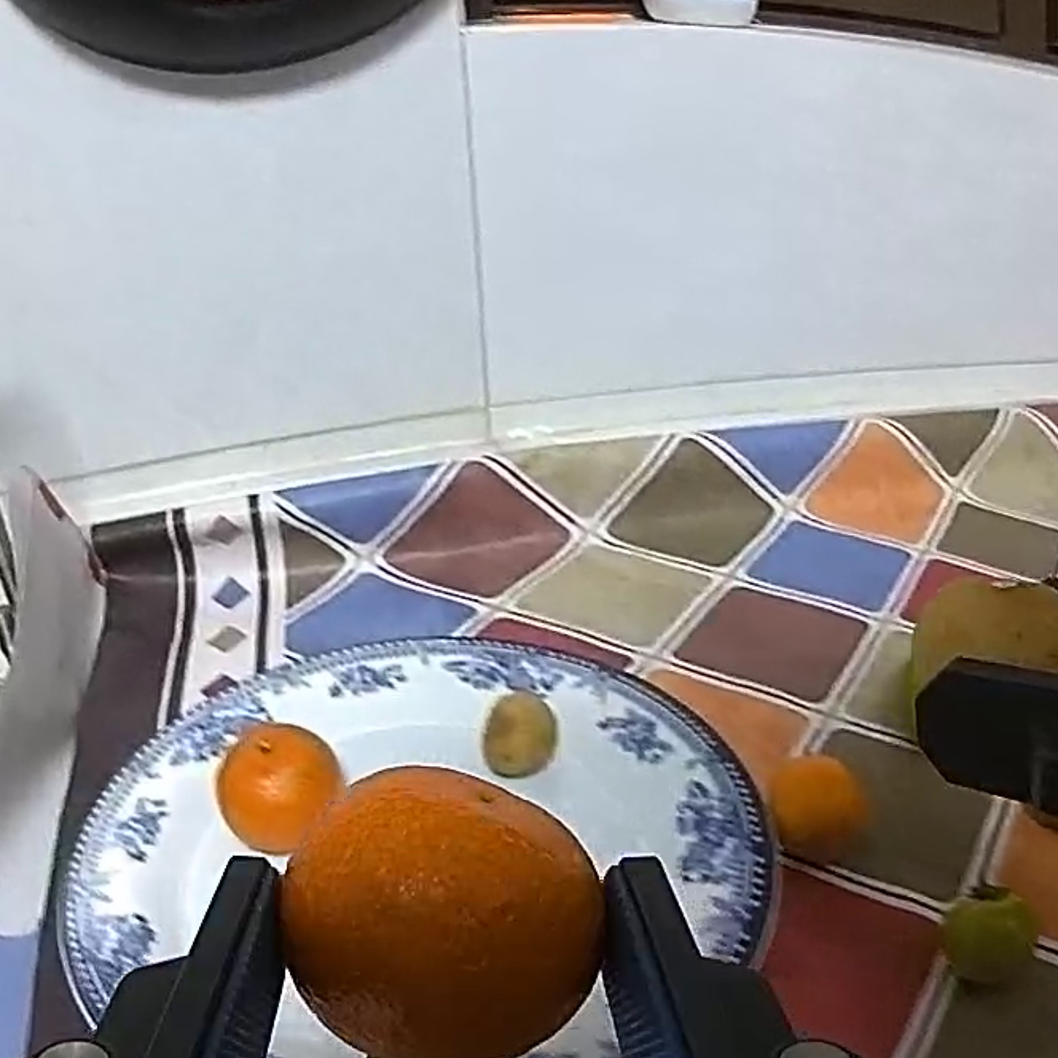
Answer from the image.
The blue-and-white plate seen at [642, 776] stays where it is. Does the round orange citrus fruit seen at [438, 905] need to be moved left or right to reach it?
Right
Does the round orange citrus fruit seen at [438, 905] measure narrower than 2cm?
No
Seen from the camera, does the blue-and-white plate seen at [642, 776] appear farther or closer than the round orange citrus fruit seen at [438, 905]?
Farther
